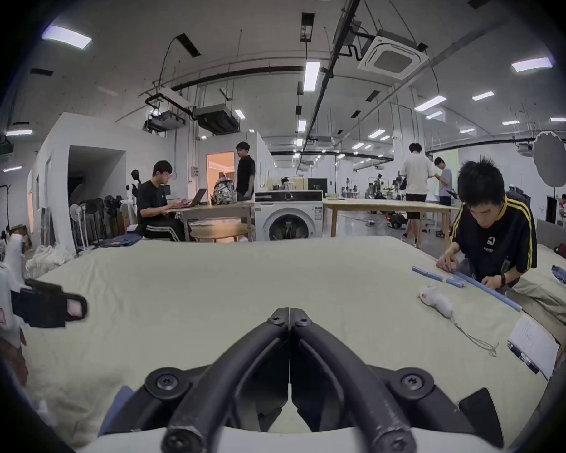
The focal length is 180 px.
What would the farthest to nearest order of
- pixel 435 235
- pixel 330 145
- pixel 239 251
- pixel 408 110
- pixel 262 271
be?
pixel 330 145
pixel 408 110
pixel 435 235
pixel 239 251
pixel 262 271

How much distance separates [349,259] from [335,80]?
23.701 ft

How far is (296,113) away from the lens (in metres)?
7.580

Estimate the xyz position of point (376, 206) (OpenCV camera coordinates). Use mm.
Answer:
(851, -188, 1470)

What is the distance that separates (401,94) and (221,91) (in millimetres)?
7060

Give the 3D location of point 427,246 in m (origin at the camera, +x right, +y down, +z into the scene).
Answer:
(2.481, 0.320, 2.369)

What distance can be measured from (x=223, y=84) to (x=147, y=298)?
24.570ft

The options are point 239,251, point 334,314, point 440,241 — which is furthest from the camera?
point 440,241

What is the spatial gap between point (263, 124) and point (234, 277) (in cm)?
907.4

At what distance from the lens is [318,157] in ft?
25.717

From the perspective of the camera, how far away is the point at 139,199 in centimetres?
144.2

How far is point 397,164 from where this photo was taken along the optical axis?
5.517 m

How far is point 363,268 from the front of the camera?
2.022 ft

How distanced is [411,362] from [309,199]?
136.6 centimetres

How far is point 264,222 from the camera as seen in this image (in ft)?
5.020

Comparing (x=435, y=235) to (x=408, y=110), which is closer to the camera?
(x=435, y=235)

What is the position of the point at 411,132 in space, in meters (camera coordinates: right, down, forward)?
(4.662, -3.515, 4.805)

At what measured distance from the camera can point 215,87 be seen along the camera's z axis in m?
5.149

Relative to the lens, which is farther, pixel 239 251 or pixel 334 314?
pixel 239 251

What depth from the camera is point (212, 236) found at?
1689 mm

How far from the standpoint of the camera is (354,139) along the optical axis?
7694 mm

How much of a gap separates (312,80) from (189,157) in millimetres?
4699

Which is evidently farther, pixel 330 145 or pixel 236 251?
pixel 330 145
